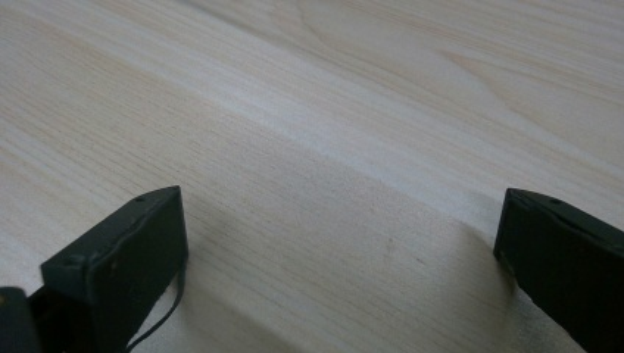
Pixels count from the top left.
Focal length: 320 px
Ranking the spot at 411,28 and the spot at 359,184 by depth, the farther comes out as the spot at 411,28.
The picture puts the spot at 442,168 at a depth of 4.4 inches.
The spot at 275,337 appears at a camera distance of 3.5 inches.
